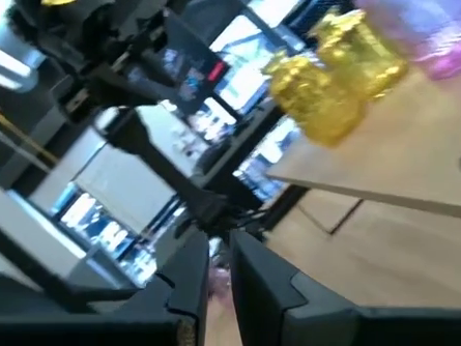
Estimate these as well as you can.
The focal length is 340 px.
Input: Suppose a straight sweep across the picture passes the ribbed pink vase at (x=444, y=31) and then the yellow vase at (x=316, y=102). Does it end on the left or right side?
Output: Left.
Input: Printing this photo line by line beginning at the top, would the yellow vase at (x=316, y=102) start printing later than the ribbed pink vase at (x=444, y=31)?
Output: Yes.
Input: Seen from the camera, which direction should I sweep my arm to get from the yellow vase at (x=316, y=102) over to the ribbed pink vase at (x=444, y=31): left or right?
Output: Right.
